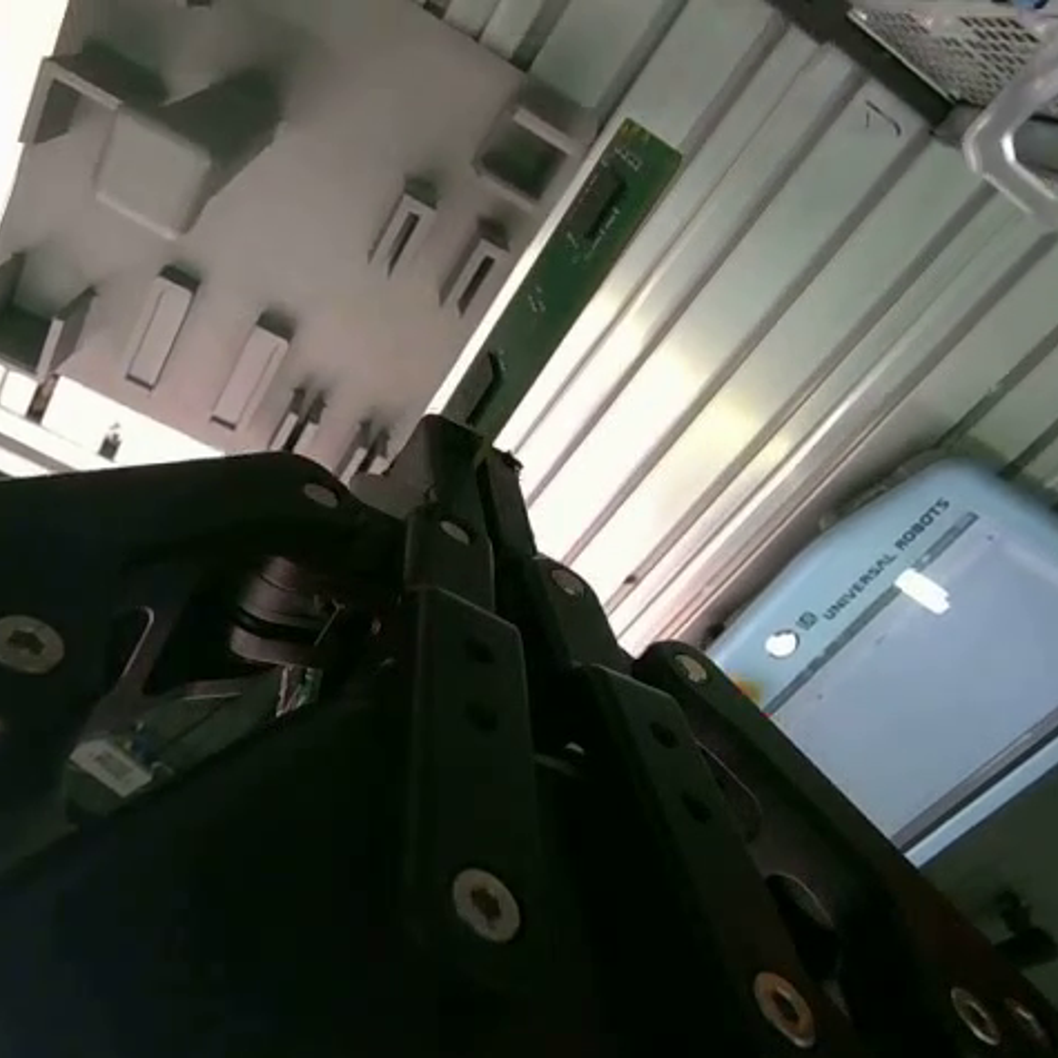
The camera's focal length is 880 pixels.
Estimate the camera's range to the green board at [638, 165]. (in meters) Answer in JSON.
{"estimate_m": 0.151}
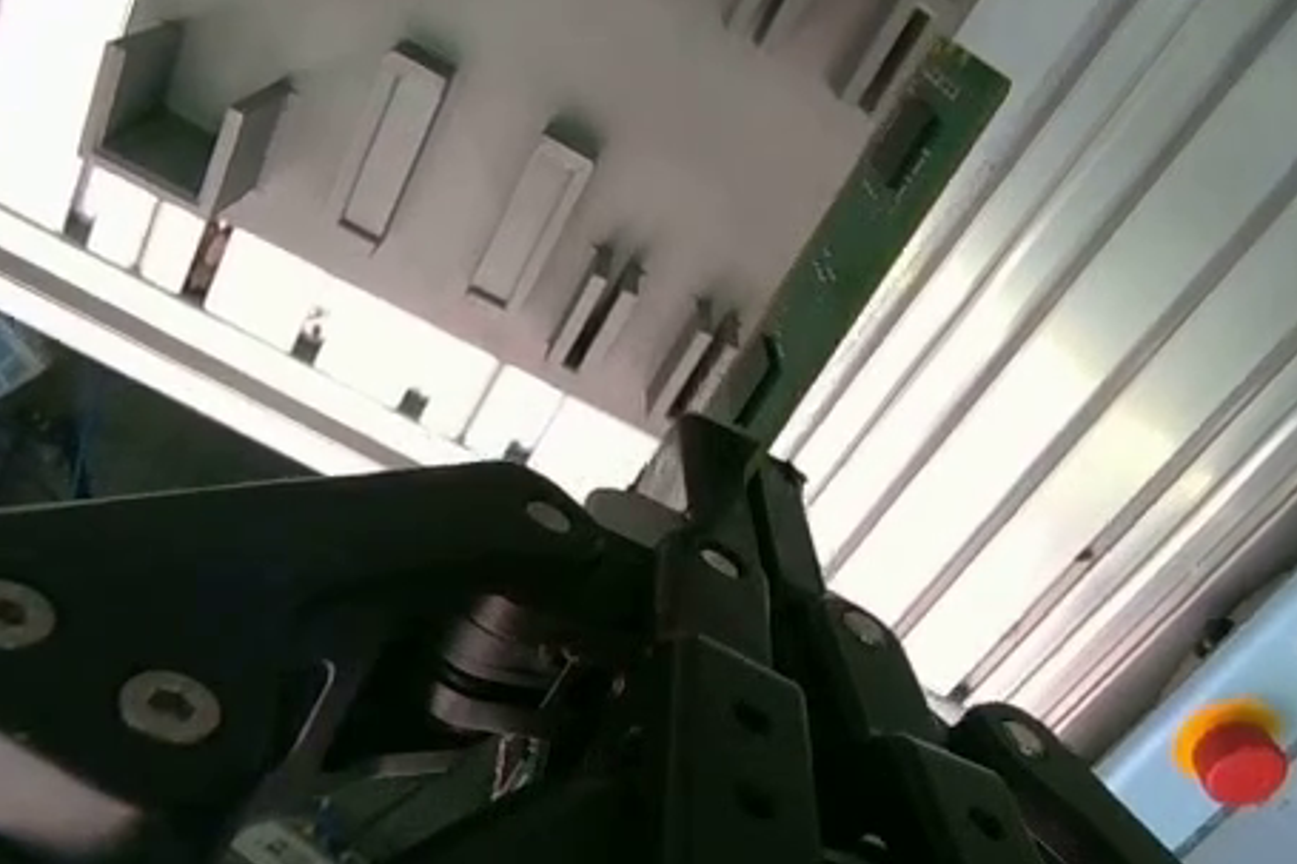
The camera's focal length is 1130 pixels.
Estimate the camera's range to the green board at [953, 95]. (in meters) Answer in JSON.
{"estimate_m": 0.152}
